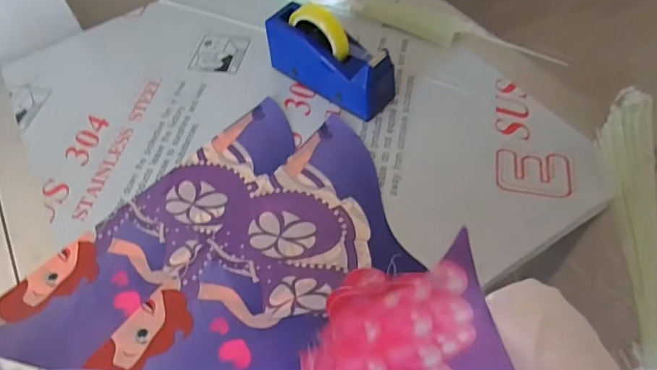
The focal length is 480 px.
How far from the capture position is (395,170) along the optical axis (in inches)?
26.52

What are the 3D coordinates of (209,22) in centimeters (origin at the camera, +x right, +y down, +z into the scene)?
(-22.6, -30.8, 89.7)

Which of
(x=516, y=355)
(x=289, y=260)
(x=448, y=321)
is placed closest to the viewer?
(x=516, y=355)

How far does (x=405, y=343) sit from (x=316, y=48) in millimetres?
424

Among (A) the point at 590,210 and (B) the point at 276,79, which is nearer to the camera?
(A) the point at 590,210

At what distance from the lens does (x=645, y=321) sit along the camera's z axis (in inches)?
28.81

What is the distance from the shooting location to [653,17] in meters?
1.865

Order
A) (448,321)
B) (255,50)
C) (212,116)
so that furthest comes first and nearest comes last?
(255,50)
(212,116)
(448,321)

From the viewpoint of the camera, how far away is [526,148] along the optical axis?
0.683 meters

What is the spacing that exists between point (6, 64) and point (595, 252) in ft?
4.086

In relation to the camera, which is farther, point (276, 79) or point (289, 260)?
point (276, 79)

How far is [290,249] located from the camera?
0.612 metres

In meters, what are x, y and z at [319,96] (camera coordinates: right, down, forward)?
(-0.015, -0.139, 0.761)

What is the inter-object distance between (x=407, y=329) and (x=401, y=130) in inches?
11.79

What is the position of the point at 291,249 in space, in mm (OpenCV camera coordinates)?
(-47, 81, 613)

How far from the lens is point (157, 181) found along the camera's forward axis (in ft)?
2.281

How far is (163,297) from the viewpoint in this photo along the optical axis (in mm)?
589

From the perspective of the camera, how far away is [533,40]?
1400mm

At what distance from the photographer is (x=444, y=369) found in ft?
1.514

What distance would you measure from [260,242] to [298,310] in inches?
4.06

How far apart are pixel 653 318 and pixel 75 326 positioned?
31.21 inches

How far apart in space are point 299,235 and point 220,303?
5.05 inches

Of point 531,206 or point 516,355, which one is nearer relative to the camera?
point 516,355
